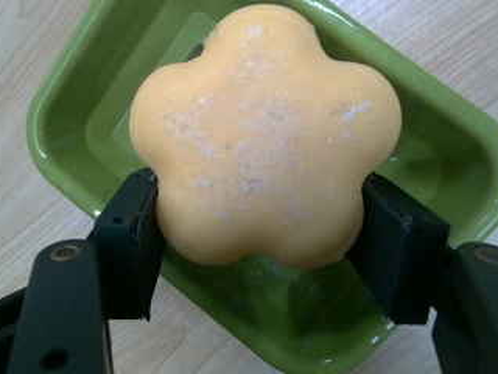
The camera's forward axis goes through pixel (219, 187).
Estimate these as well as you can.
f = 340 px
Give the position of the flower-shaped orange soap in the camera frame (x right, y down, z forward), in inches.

(0.4, -0.5, 2.7)

